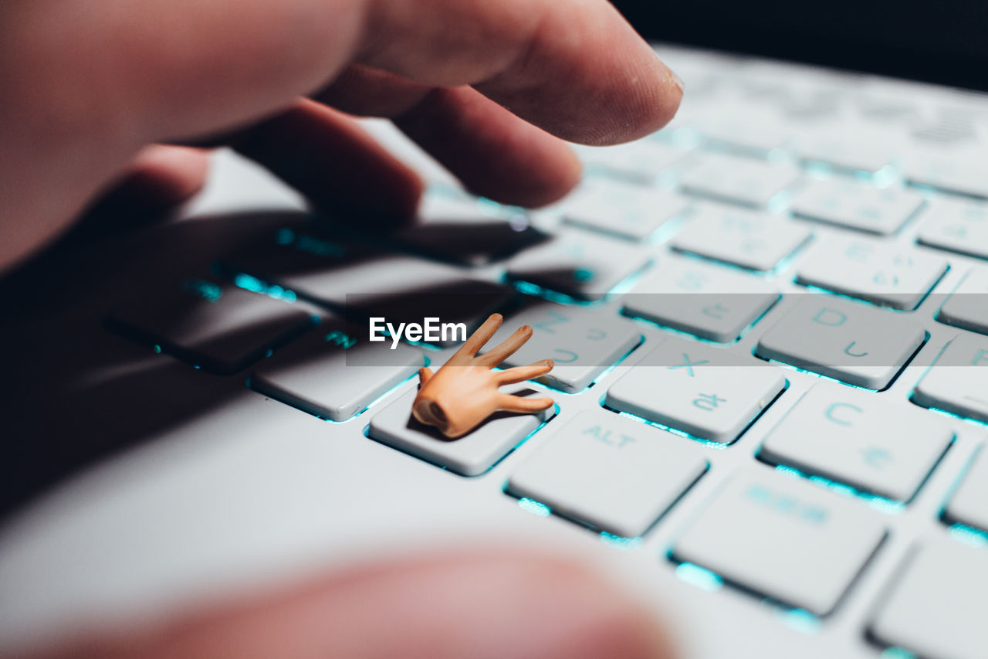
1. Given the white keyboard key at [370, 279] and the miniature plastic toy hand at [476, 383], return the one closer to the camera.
The miniature plastic toy hand.
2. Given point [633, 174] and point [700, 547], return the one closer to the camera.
Point [700, 547].
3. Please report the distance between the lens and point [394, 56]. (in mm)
110 millimeters.
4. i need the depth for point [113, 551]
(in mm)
99 millimeters.
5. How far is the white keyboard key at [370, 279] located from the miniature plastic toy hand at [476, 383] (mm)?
32 millimeters.
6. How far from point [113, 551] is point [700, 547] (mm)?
53 millimeters.
